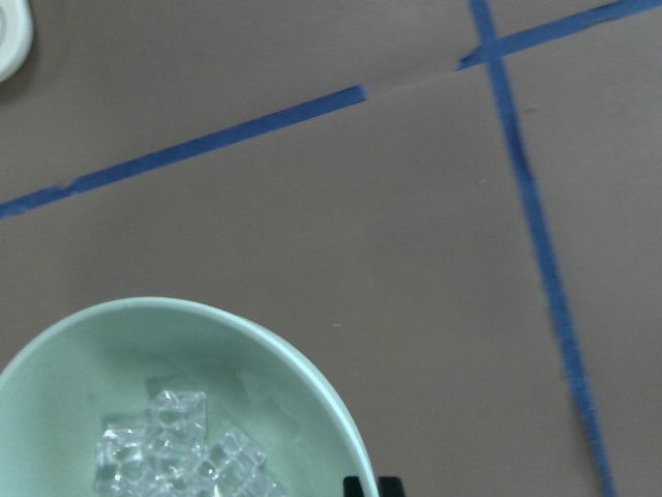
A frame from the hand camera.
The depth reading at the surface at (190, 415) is 8 inches.
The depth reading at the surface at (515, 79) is 10 inches.
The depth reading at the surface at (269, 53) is 11 inches.
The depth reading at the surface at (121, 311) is 7 inches.
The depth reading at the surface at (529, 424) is 10 inches.
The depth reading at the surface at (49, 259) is 12 inches.
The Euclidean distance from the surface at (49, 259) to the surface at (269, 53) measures 7 inches.
